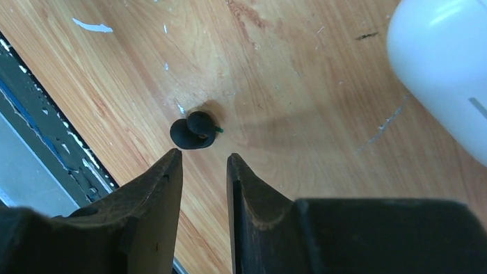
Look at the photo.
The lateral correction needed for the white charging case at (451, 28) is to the right.
